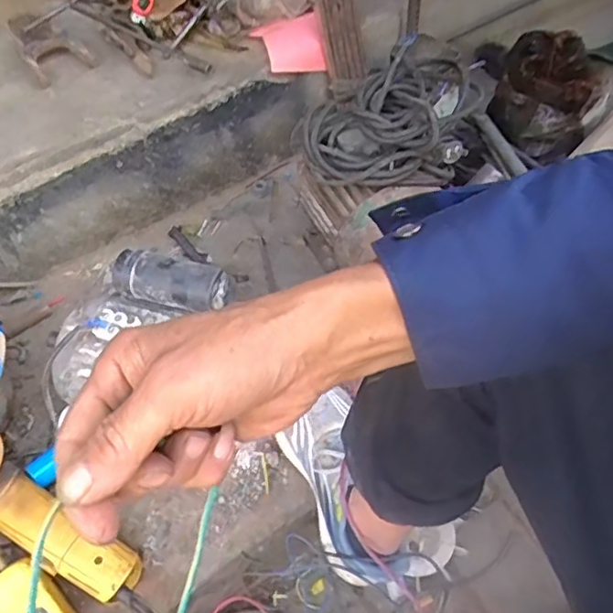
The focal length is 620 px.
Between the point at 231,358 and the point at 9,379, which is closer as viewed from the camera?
the point at 231,358

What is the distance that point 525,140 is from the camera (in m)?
0.98

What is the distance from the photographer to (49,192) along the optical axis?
91.0 centimetres

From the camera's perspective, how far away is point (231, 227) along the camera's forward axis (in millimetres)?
1045

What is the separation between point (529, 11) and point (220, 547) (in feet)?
3.57

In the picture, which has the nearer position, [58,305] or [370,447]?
[370,447]

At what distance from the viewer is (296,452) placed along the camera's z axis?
751 millimetres

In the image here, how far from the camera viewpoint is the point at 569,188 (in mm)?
303

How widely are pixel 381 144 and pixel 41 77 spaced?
23.72 inches

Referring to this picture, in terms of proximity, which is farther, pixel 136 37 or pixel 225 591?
pixel 136 37

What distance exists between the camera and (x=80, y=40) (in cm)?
105.9

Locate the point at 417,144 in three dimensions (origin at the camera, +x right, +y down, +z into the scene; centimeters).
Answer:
(13.4, -19.6, 74.6)

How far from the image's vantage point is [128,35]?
3.464ft

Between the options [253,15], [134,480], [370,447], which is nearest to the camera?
[134,480]

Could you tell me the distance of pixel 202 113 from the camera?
97.7cm

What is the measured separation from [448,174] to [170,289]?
394mm

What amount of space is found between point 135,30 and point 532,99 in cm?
66.8

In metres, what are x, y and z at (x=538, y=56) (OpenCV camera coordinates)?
(0.367, -0.396, 0.976)

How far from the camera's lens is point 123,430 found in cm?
24.9

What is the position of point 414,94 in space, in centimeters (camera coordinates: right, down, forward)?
(13.9, -27.2, 79.3)

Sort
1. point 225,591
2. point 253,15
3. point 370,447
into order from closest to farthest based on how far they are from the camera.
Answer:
point 370,447, point 225,591, point 253,15

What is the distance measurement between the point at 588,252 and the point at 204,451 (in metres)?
0.21

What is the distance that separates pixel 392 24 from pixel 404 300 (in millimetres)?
966
